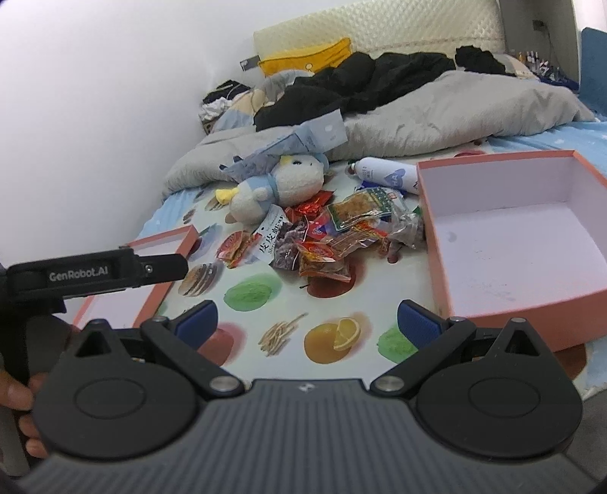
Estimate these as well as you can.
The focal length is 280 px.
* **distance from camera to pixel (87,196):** 1001 millimeters
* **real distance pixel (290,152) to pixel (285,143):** 35 millimeters
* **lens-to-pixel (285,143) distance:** 593 millimeters
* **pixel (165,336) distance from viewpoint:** 74 millimeters
